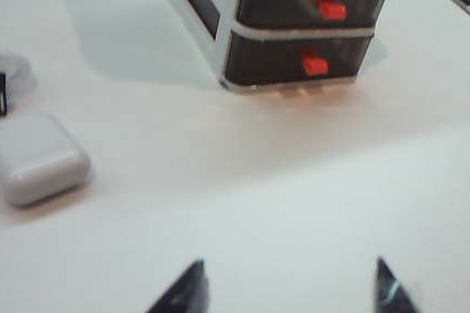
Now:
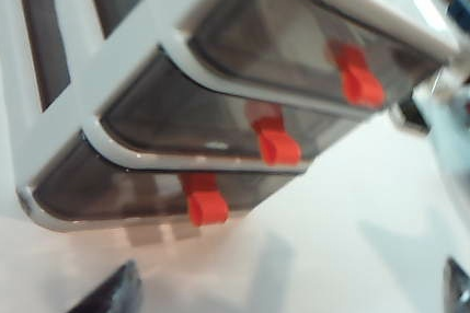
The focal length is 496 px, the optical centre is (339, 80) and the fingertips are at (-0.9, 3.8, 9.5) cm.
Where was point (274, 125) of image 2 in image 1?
out of view
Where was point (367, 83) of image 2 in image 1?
out of view
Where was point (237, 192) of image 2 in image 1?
[333, 58]
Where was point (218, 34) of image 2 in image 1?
out of view
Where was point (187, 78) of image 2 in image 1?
out of view
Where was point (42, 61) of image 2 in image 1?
[206, 20]
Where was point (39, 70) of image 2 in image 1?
[207, 25]
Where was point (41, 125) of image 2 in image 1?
[216, 46]
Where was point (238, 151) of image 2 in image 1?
[315, 25]
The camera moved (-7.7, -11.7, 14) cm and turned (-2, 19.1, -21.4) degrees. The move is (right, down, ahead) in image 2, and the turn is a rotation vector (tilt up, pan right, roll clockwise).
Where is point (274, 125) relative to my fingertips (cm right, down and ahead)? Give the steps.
Same point in image 1: out of view, so can't triangulate
Estimated depth ≈ 21.8 cm
Right of the camera = (x - centre x) × depth / focal length = (274 - 339) × 21.8 / 496 = -2.9 cm
Down from the camera = (y - centre y) × depth / focal length = (125 - 80) × 21.8 / 496 = 2.0 cm
Offset = (right, down, depth) - fingertips = (-2.9, 2.0, 21.8) - (-0.9, 3.8, 9.5) = (-2.0, -1.8, 12.3) cm
Is that point where the fingertips would close? no
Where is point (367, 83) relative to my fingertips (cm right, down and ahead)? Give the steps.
Same point in image 1: out of view, so can't triangulate
Estimated depth ≈ 19.6 cm
Right of the camera = (x - centre x) × depth / focal length = (367 - 339) × 19.6 / 496 = 1.1 cm
Down from the camera = (y - centre y) × depth / focal length = (83 - 80) × 19.6 / 496 = 0.1 cm
Offset = (right, down, depth) - fingertips = (1.1, 0.1, 19.6) - (-0.9, 3.8, 9.5) = (2.0, -3.7, 10.1) cm
Is that point where the fingertips would close? no
